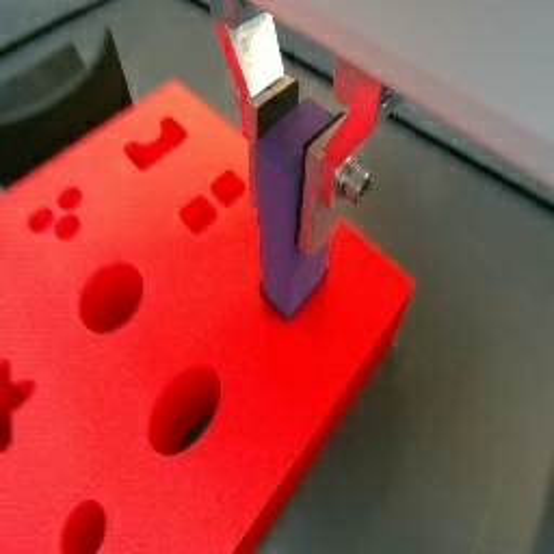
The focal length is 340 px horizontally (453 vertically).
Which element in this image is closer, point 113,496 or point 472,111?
point 472,111

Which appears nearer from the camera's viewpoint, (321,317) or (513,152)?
(513,152)

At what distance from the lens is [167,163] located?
0.233 m

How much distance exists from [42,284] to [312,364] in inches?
6.12

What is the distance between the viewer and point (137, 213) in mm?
213

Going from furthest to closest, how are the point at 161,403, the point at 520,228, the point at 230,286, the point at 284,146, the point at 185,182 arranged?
1. the point at 520,228
2. the point at 185,182
3. the point at 230,286
4. the point at 161,403
5. the point at 284,146

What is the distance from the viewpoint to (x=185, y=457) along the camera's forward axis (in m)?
0.147

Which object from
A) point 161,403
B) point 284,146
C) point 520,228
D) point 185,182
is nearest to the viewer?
point 284,146

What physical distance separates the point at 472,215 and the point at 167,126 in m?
0.244

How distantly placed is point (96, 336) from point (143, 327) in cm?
2.5

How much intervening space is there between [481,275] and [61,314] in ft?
0.890

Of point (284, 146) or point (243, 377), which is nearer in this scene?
point (284, 146)

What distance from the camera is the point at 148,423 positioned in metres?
0.154

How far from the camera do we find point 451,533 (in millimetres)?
172

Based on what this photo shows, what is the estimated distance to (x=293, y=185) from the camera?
125mm

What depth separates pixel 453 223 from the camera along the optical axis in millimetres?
264

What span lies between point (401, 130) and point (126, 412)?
0.289m

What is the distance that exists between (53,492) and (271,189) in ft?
0.434

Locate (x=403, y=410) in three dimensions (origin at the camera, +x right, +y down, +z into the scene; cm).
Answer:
(7.9, 5.9, 20.1)

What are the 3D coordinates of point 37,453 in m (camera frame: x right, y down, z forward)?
(-0.103, 0.058, 0.149)

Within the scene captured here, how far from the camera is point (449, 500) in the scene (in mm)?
179

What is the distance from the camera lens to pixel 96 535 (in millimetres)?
150

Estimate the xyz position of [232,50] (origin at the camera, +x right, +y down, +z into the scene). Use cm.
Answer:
(-1.3, -5.9, 11.6)
